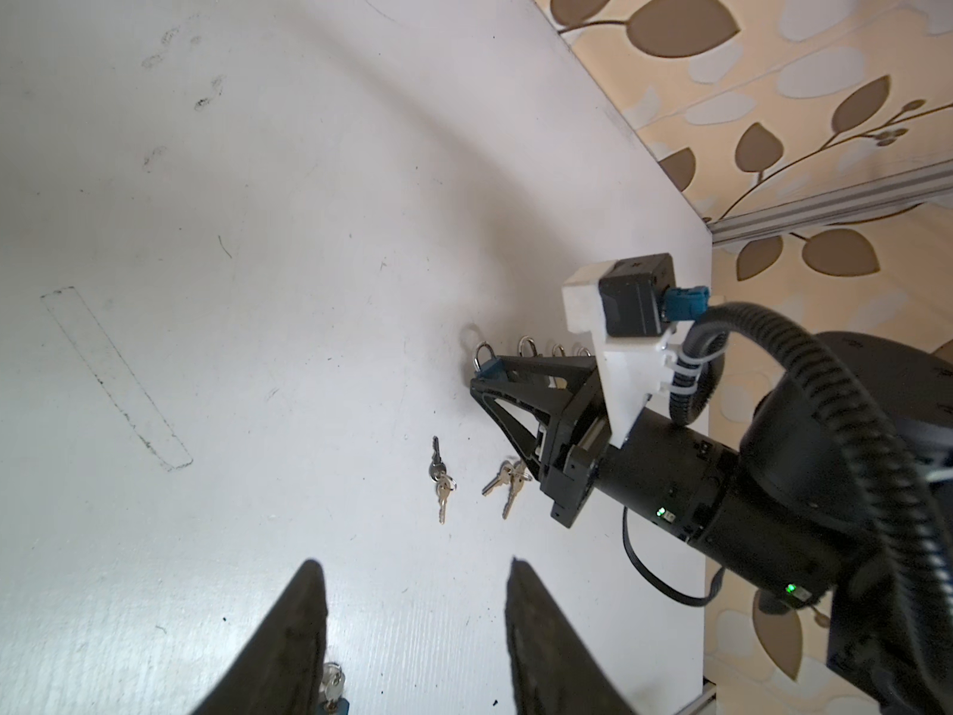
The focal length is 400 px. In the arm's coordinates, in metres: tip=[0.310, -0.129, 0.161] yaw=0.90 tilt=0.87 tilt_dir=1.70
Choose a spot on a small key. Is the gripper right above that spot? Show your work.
Small key: pixel (445, 485)
Going straight down, the gripper lands at: (230, 489)
Error right in the picture ≈ 0.150 m
Error up in the picture ≈ -0.015 m
Picture right, in the arm's axes = (cos(yaw), sin(yaw)) = (cos(0.90), sin(0.90)) = (0.622, 0.783)
Picture up, in the arm's axes = (-sin(yaw), cos(yaw)) = (-0.783, 0.622)
Move = error right × picture right + error up × picture up = 0.150 × (0.622, 0.783) + (-0.015) × (-0.783, 0.622) = (0.105, 0.108) m
Target = tip + move = (0.310, -0.129) + (0.105, 0.108) = (0.415, -0.021) m
Length of the move = √(0.105² + 0.108²) = 0.151 m
Lined up (within 0.02 m)? 0.151 ≥ 0.02, so no
